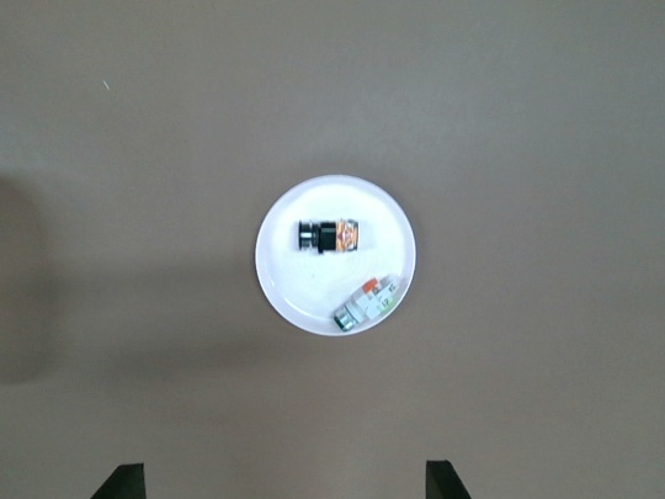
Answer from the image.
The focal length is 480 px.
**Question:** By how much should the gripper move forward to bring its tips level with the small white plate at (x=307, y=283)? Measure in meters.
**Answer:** 0.410m along the approach axis.

